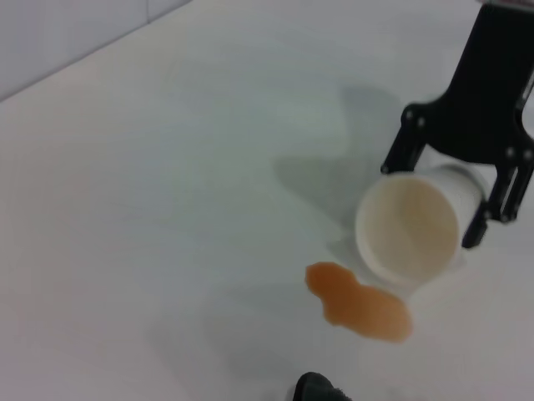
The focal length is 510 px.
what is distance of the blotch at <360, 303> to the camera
Approximately 33.2 centimeters
